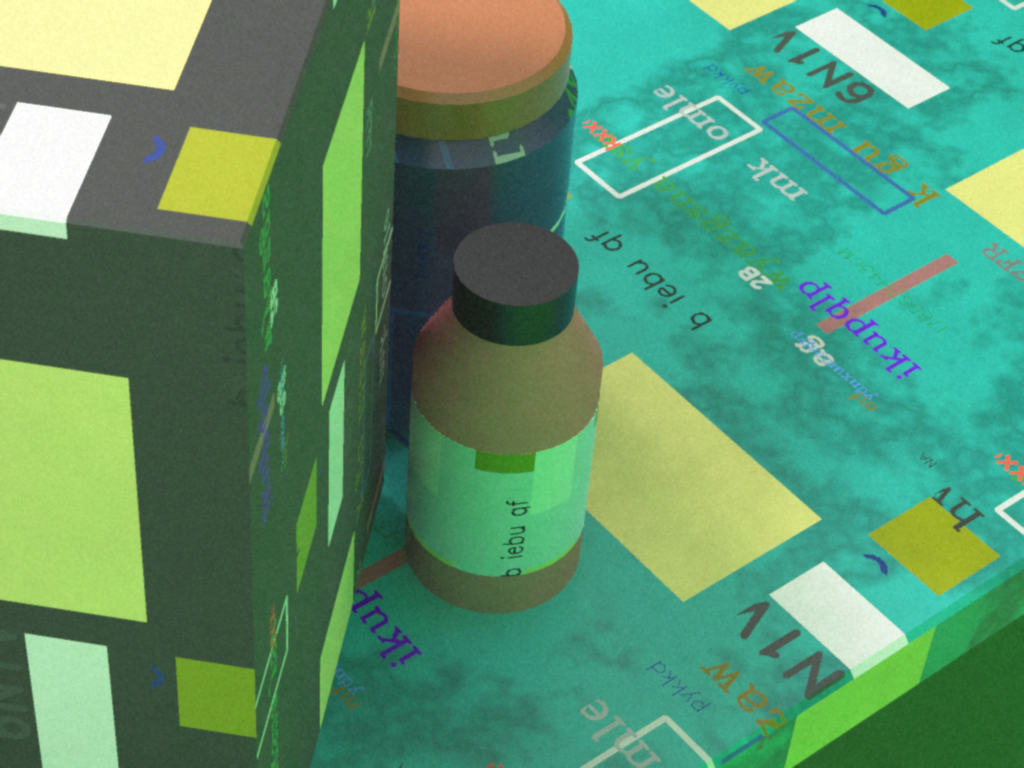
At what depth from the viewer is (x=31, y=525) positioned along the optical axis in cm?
43.2

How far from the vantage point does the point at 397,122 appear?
569 mm

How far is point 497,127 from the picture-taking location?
22.51 inches

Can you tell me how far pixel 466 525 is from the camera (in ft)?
1.91

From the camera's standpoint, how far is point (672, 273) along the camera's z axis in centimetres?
70.4

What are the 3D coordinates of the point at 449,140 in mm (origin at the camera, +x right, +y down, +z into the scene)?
(-15, -60, 572)

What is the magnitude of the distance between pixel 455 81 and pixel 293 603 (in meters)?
0.15

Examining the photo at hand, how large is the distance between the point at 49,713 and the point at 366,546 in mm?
153

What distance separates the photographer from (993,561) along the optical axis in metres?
0.63

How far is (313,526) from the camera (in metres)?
0.51

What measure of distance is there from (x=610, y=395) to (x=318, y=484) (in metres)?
0.18

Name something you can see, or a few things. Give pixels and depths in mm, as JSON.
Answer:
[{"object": "bottle", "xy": [502, 425], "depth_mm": 554}]

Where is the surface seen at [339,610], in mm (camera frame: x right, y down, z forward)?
(-43, 56, 575)

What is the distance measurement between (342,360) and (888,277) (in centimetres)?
25.0

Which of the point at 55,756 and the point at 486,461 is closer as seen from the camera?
the point at 55,756

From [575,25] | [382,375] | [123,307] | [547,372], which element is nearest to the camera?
[123,307]

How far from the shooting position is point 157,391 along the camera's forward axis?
0.40m

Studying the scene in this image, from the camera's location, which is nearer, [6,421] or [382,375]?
[6,421]
